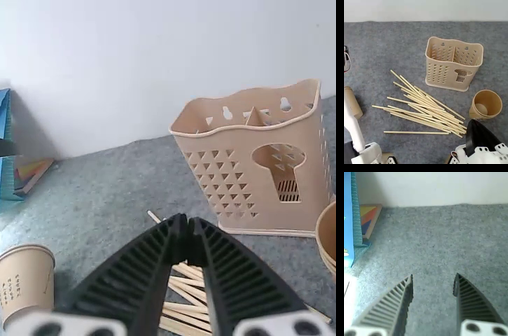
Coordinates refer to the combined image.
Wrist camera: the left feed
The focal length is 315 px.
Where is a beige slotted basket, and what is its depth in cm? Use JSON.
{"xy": [255, 168], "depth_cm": 31.2}
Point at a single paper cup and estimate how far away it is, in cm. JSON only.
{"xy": [25, 279], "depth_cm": 36.8}
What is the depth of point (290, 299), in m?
0.086
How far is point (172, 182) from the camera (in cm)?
53.0
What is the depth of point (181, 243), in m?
0.119
